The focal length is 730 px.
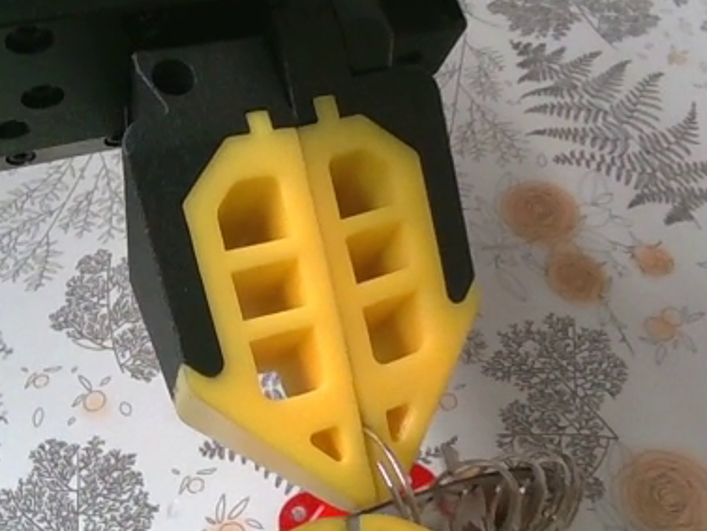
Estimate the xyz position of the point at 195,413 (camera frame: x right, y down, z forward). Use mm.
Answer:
(-25, 23, 114)

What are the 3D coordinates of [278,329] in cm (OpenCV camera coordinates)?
(-1.2, 1.0, 11.3)

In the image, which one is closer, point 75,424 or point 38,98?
point 38,98

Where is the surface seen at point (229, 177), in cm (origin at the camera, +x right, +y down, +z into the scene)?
(-1.9, -1.3, 11.2)

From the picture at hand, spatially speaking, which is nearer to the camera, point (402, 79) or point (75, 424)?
point (402, 79)

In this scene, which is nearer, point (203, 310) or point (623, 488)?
point (203, 310)

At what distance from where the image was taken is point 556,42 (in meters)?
0.448

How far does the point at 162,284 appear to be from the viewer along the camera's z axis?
0.107 metres

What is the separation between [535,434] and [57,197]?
25.3 centimetres

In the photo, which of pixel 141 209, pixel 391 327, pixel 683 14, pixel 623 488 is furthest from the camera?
pixel 683 14

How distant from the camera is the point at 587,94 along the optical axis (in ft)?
1.371

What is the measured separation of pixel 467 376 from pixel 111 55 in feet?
0.730

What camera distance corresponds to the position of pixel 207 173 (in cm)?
11.1

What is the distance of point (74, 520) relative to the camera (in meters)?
0.267

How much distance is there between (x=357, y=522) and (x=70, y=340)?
259mm

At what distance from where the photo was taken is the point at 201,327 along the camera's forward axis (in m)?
0.108

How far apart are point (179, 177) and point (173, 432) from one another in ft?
0.661

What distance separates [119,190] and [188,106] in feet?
0.894

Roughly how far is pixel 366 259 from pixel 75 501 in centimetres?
20.1

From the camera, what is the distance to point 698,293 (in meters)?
0.334

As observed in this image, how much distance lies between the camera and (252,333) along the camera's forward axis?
0.365ft

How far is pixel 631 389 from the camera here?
11.96 inches

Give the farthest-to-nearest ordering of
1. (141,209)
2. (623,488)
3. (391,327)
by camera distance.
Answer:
(623,488)
(391,327)
(141,209)
